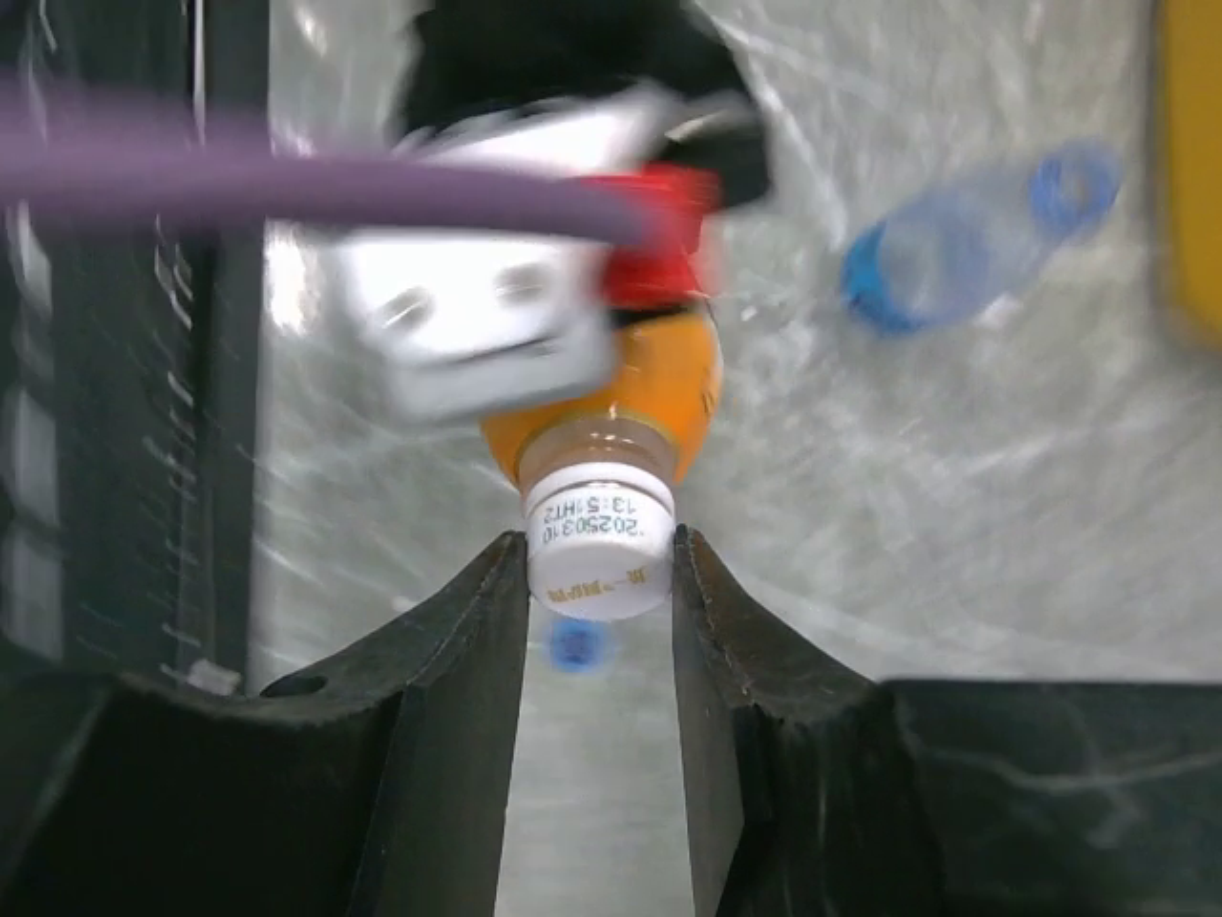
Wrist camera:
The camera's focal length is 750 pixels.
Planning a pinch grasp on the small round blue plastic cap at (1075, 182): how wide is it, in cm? 3.3 centimeters or so.
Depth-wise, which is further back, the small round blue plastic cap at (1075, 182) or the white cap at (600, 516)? That's the small round blue plastic cap.
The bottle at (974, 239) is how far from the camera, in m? Somewhere near 0.318 meters.
